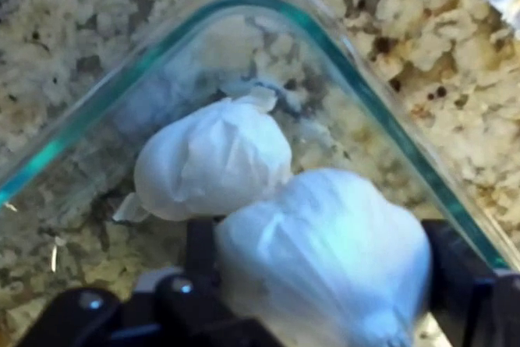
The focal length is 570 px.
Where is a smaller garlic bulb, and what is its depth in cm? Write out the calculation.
Pixel: (212, 158)
Endpoints: (135, 190), (284, 134)
Size in pixels = √((284 − 135)² + (190 − 134)²) = 159 px
Actual size ≈ 5.5 cm
Depth = focal length × actual size ÷ size in pixels = 570 × 5.5 ÷ 159 = 19.7 cm
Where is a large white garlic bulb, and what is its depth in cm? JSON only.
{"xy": [336, 253], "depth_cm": 13.4}
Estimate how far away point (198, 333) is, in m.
0.10
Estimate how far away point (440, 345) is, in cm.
23.2
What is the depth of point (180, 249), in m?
0.23
